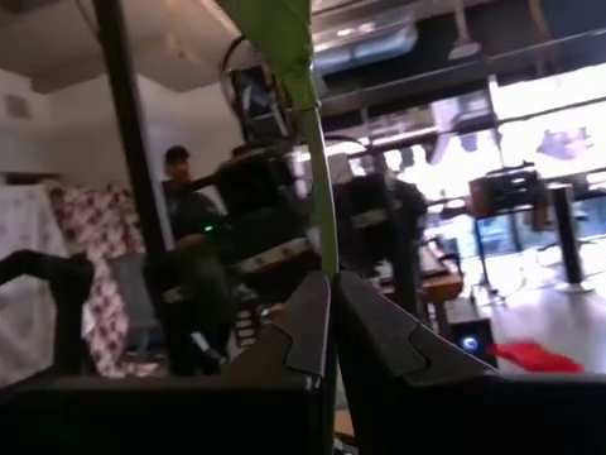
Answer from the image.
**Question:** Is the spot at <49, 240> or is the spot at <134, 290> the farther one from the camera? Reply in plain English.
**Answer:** I'd go with the spot at <134, 290>.

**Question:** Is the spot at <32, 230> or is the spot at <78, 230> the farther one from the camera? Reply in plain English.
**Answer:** I'd go with the spot at <78, 230>.

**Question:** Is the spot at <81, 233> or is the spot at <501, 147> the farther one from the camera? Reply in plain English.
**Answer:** I'd go with the spot at <501, 147>.

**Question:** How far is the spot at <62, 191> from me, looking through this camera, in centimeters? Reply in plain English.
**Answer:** I'd estimate 296 centimeters.

